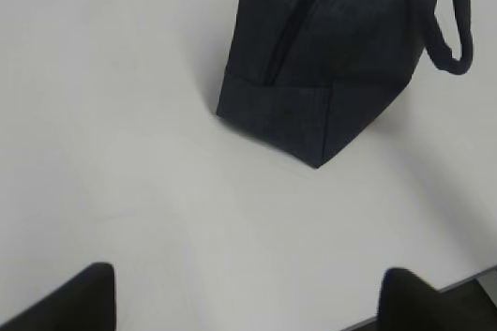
If I wanted my jaws lined up with the lunch bag @ [333, 58], how far would I slide sideways? Answer in a sentence. The lateral move that lines the hand up with the lunch bag @ [333, 58] is 6.3 cm to the right.
What advance is still needed to bring the fingertips level with the lunch bag @ [333, 58]? Answer in a sentence. Along the tool axis, the lunch bag @ [333, 58] sits beyond the tool tip by 23.3 cm.
Using the camera on the wrist, should the hand be nudged up or down to point right at the lunch bag @ [333, 58]? Answer in a sentence. Per the wrist feed, pointing the jaws at the lunch bag @ [333, 58] needs a move up.
